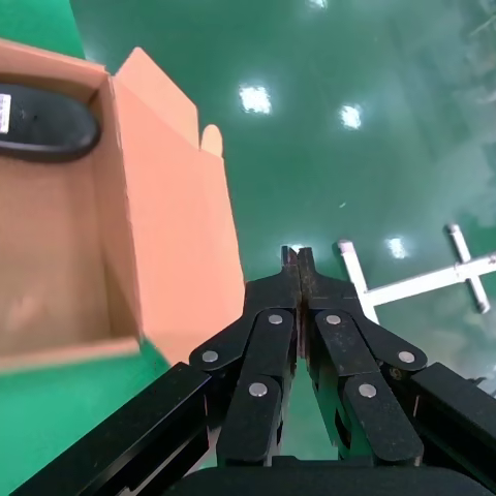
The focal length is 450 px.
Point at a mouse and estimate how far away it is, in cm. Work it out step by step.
Location: (26, 106)
Opposite edges: (17, 157), (33, 86)
Size in pixels = √((33 − 17)² + (157 − 86)²) = 73 px
True size ≈ 6.1 cm
Distance from the camera = focal length × true size / size in pixels = 450 × 6.1 / 73 = 37.6 cm
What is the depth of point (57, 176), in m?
0.393
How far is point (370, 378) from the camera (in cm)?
9.1
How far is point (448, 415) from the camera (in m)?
0.085
